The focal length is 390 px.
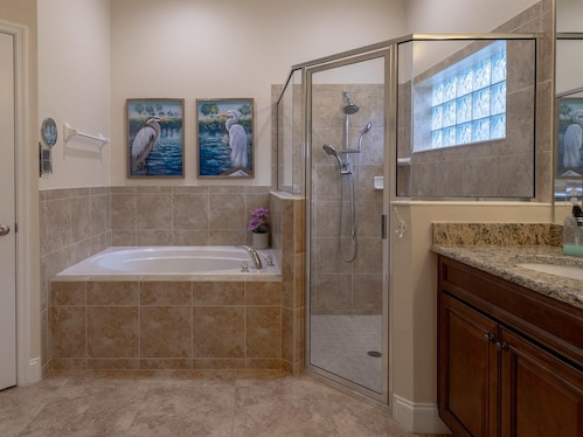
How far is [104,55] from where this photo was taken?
3.31m

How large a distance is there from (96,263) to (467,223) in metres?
2.52

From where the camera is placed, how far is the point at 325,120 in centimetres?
256

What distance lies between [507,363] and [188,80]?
10.6ft

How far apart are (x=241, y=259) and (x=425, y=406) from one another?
6.13ft

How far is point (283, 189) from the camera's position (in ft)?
10.8

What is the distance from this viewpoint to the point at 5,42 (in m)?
2.06

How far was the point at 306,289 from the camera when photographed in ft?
8.24

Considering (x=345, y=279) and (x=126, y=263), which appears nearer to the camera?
(x=345, y=279)

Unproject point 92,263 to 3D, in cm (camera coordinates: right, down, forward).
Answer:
(-150, 34, 283)

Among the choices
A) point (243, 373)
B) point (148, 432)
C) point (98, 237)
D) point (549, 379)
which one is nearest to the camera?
point (549, 379)

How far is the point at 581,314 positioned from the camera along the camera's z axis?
111 cm

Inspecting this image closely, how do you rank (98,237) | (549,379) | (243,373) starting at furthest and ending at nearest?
(98,237)
(243,373)
(549,379)

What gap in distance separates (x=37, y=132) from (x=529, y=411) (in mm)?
2720

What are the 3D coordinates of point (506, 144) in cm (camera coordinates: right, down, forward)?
(114, -40, 216)

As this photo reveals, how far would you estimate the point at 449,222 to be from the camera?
1.94 metres

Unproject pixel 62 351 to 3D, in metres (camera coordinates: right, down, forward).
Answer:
(-1.47, 0.85, 2.41)

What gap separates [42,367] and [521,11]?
3.40m

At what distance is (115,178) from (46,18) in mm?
1492

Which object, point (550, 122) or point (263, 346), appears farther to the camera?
point (263, 346)

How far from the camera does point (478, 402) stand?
160 centimetres

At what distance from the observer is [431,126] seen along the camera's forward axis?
2.33 metres
